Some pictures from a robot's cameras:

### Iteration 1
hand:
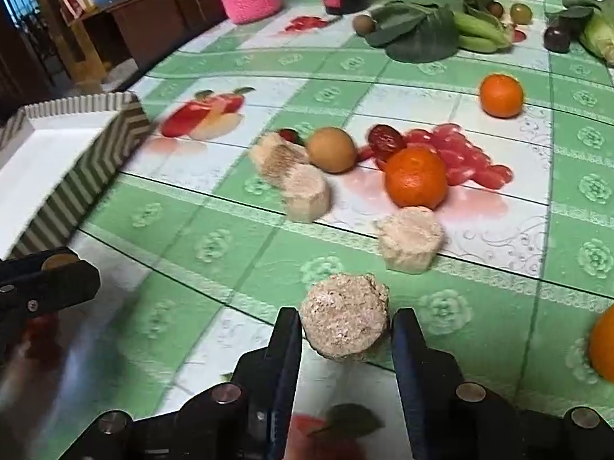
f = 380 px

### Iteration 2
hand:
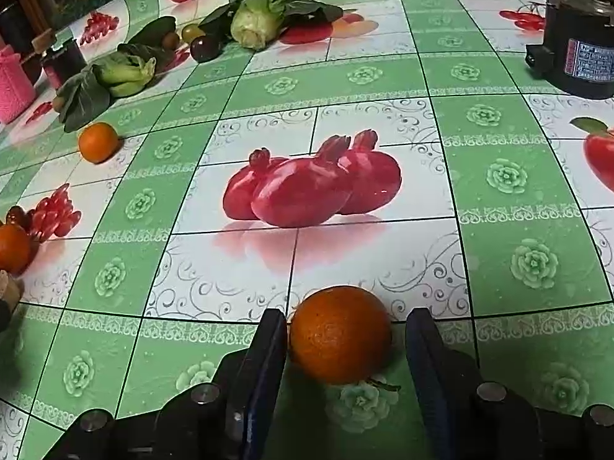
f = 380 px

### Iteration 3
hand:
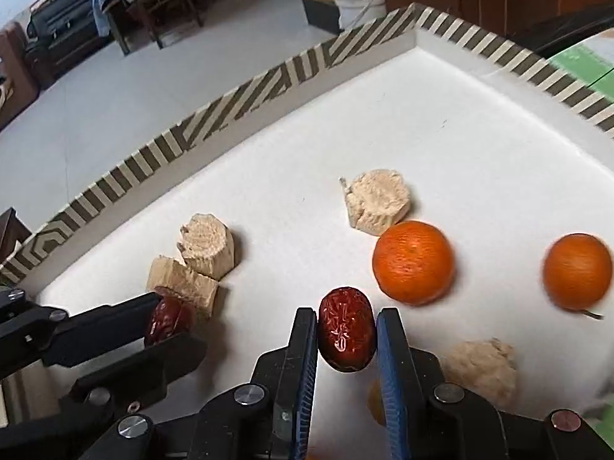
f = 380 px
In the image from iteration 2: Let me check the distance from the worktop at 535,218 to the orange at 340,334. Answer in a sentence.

My estimate is 10.0 cm.

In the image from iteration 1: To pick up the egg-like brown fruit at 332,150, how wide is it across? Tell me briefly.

About 2.7 cm.

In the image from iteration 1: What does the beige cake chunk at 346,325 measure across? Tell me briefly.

Maybe 2.6 cm.

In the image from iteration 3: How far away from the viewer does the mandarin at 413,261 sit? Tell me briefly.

13.7 cm, roughly.

